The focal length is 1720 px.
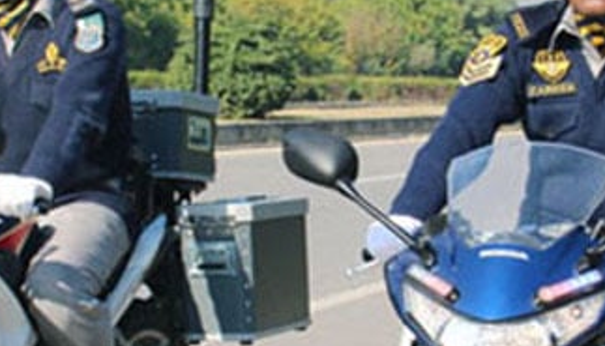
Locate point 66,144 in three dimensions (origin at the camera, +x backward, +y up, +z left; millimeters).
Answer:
(-4975, 81, 681)

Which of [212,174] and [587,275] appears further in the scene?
[212,174]

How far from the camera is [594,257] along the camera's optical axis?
12.1 ft

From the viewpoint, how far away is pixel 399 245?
418 centimetres

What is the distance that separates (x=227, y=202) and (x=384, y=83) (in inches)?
1921

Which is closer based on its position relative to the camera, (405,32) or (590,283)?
(590,283)

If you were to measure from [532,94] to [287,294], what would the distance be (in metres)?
1.47

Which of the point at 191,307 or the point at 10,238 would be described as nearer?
the point at 10,238

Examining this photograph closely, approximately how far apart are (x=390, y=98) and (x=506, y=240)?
5136cm

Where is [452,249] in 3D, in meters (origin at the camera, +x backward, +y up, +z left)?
(-3.74, -0.17, -0.33)

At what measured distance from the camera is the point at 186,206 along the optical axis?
5800mm

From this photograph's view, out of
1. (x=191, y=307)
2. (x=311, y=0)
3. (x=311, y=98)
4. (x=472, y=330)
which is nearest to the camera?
(x=472, y=330)

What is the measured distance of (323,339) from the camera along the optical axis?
938 centimetres

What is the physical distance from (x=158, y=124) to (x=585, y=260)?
95.5 inches

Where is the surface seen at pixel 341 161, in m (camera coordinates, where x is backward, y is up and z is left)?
(-4.07, 0.03, -0.09)

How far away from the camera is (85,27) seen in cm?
518

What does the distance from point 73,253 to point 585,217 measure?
5.40 ft

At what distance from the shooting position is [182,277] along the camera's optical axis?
5.67 meters

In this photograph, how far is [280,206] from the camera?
5.81 meters

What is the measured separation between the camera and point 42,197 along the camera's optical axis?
4542 millimetres

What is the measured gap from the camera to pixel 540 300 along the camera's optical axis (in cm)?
355

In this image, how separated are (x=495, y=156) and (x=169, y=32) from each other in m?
54.6

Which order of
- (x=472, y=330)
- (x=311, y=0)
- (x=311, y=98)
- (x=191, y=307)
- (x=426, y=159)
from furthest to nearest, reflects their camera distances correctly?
(x=311, y=0), (x=311, y=98), (x=191, y=307), (x=426, y=159), (x=472, y=330)
